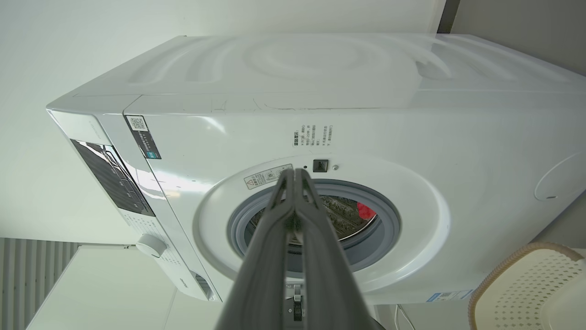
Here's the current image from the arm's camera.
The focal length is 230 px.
So how far is point column 41, row 160 from point column 117, row 240?
A: 63.1 cm
B: 16.8 cm
C: 32.5 cm
D: 8.7 cm

A

How much more distant from the viewpoint is point column 117, row 240 than point column 41, row 160?
A: 16.1 cm
B: 3.3 cm
C: 7.3 cm
D: 35.5 cm

D

I need to know: is point column 79, row 191 over 73 cm from the camera?
A: No
B: Yes

B

Along the camera's optical axis, how much farther is point column 409, row 61 than point column 245, row 96?
A: 12.8 cm
B: 8.6 cm
C: 19.2 cm

A

Give the depth of point column 381, row 24 relative to the camera.
A: 157.8 cm
B: 72.7 cm

B

how far away is point column 495, row 155 from the camera in this shot
A: 56.5 cm
B: 106.6 cm
C: 30.0 cm
D: 15.9 cm

C

